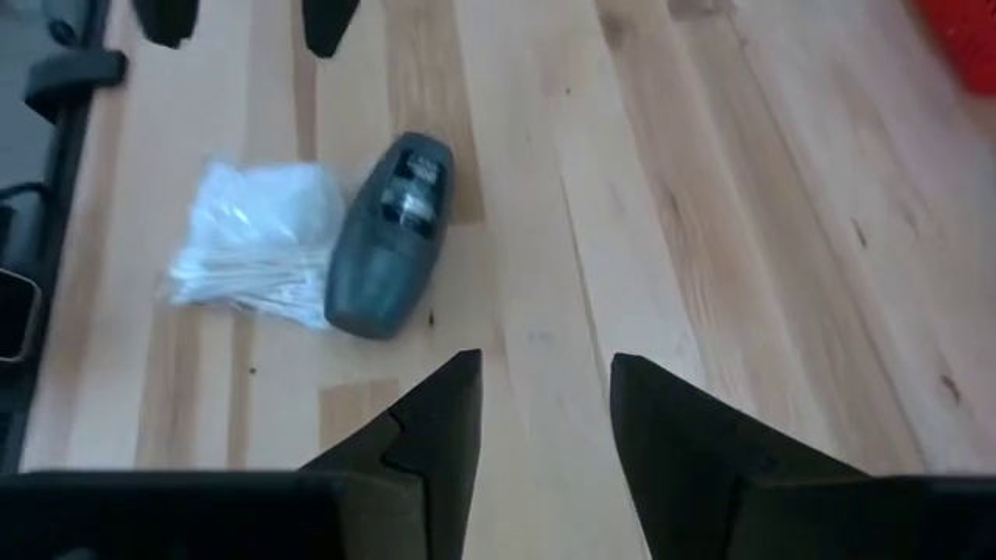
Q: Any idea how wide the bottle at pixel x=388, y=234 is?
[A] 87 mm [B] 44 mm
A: B
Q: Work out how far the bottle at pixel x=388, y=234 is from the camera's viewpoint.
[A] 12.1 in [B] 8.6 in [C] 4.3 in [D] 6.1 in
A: B
